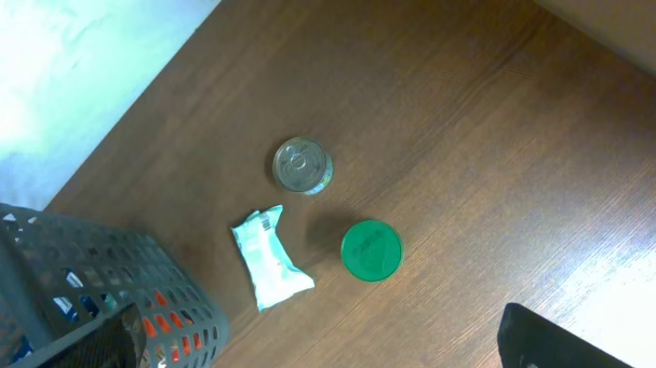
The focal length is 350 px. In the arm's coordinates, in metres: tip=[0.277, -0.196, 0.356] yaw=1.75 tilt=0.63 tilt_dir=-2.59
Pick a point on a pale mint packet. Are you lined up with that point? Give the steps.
Pale mint packet: at (279, 280)
Spot straight below the gripper: (393, 267)
Offset right in the picture ≈ -0.149 m
Offset up in the picture ≈ -0.022 m
Picture right, in the arm's axes = (cos(yaw), sin(yaw)) = (cos(1.75), sin(1.75)) = (-0.178, 0.984)
Picture up, in the arm's axes = (-sin(yaw), cos(yaw)) = (-0.984, -0.178)
Move = offset right * picture right + offset up * picture up = -0.149 * (-0.178, 0.984) + (-0.022) * (-0.984, -0.178) = (0.048, -0.143) m
Target = tip + move = (0.277, -0.196) + (0.048, -0.143) = (0.325, -0.339) m
Length of the move = sqrt(0.048^2 + (-0.143)^2) = 0.151 m
Lined up (within 0.02 m)? 0.151 >= 0.02, so no
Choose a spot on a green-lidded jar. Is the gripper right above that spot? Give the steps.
Green-lidded jar: at (373, 242)
Spot straight below the gripper: (393, 267)
Offset right in the picture ≈ -0.021 m
Offset up in the picture ≈ 0.026 m
Picture right, in the arm's axes = (cos(yaw), sin(yaw)) = (cos(1.75), sin(1.75)) = (-0.178, 0.984)
Picture up, in the arm's axes = (-sin(yaw), cos(yaw)) = (-0.984, -0.178)
Move = offset right * picture right + offset up * picture up = -0.021 * (-0.178, 0.984) + 0.026 * (-0.984, -0.178) = (-0.022, -0.025) m
Target = tip + move = (0.277, -0.196) + (-0.022, -0.025) = (0.255, -0.221) m
Length of the move = sqrt((-0.022)^2 + (-0.025)^2) = 0.033 m
Lined up (within 0.02 m)? 0.033 >= 0.02, so no
